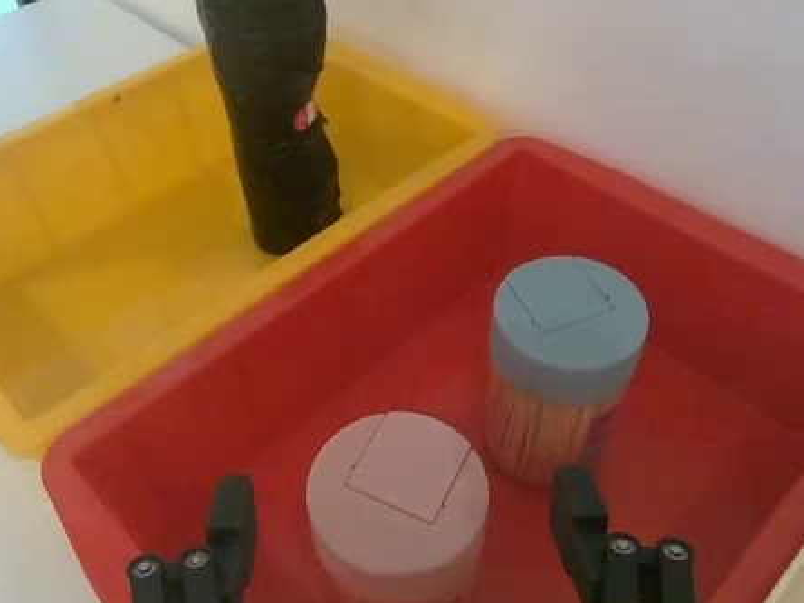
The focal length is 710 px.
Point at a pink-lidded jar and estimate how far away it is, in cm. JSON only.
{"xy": [395, 493], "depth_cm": 18.9}
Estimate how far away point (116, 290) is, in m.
0.362
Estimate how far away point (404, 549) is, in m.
0.180
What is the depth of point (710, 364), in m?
0.299
